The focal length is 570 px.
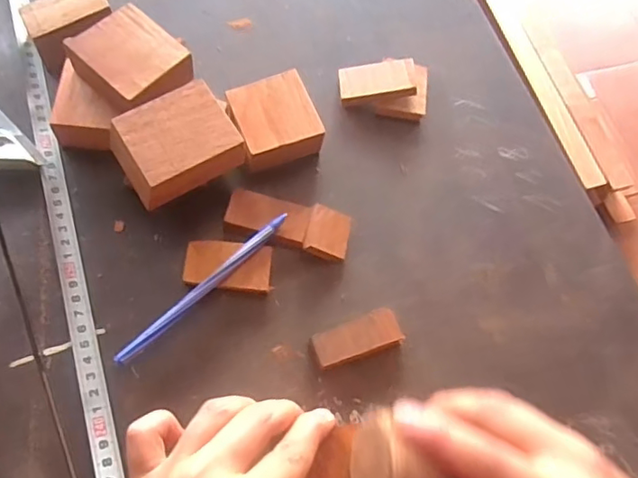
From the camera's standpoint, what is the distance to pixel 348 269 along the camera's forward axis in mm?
383

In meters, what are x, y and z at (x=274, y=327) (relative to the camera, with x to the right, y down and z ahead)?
(-0.029, 0.056, 0.361)

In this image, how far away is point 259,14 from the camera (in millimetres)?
454

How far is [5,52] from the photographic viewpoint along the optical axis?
411 mm

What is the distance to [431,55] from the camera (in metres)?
0.457

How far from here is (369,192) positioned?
16.11 inches

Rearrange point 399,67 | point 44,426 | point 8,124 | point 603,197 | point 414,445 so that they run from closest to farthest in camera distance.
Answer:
1. point 414,445
2. point 44,426
3. point 8,124
4. point 399,67
5. point 603,197

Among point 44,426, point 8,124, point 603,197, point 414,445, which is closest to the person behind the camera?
point 414,445

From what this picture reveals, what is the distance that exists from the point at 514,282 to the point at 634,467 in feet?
0.410

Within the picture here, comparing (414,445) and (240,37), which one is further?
(240,37)

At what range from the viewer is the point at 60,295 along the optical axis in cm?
34.8

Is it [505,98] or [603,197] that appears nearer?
[505,98]

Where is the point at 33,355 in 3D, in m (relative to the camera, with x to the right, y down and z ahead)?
(-0.175, 0.072, 0.335)

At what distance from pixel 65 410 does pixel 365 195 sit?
0.239 metres

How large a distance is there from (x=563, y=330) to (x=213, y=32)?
1.077 feet

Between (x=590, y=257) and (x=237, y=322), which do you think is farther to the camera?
(x=590, y=257)

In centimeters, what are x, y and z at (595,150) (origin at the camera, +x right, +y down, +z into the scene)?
(62.7, -20.4, 139.2)

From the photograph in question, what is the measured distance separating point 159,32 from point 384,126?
0.173 meters

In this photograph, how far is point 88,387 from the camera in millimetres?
330

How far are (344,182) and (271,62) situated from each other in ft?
0.368

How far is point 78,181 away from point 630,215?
4.404ft

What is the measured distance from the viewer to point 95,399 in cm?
32.8

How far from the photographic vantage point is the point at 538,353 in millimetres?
384
